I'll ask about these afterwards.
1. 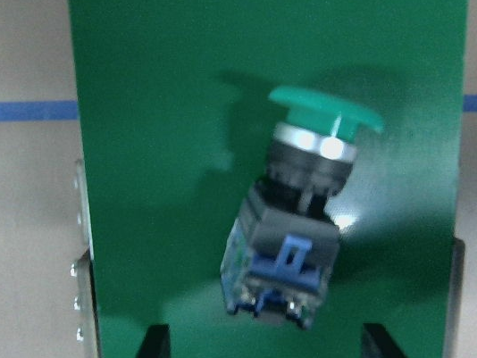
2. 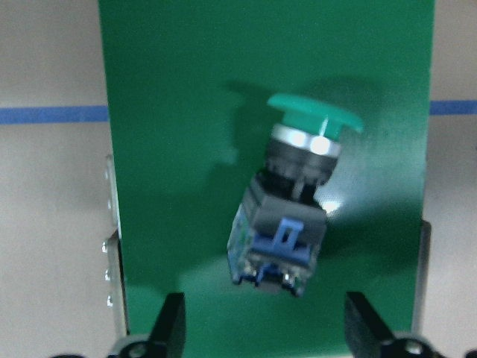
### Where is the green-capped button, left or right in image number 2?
right

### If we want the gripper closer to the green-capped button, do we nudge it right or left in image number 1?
right

